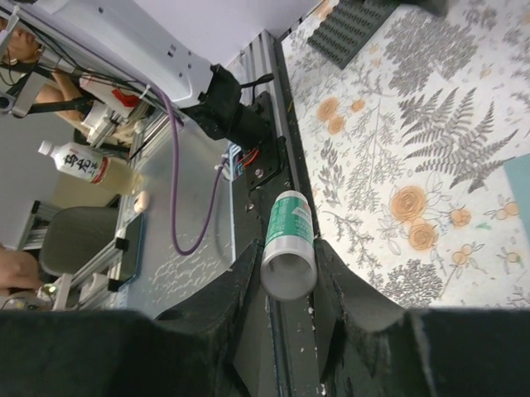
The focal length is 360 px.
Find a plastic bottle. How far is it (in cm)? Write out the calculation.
Location: (79, 161)
Edge pixels: (85, 179), (95, 152)
Apparent size = sqrt((95 - 85)^2 + (179 - 152)^2) = 29 px
Actual size ≈ 6.9 cm
Distance from the camera = focal length * actual size / apparent size = 360 * 6.9 / 29 = 85.7 cm
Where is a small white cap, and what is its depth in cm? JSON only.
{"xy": [47, 146], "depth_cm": 80.7}
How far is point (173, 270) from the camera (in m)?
0.65
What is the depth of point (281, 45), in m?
0.70
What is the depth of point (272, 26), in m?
0.78
